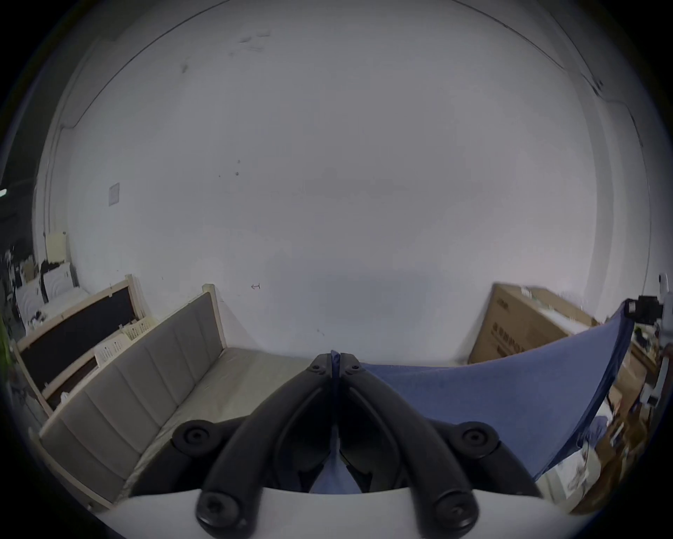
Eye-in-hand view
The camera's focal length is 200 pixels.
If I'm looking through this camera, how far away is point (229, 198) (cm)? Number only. 82.1
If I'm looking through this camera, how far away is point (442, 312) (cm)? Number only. 92.8
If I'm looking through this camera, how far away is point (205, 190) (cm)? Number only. 81.1
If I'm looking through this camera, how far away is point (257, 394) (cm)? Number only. 73.1
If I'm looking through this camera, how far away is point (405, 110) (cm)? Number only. 66.8
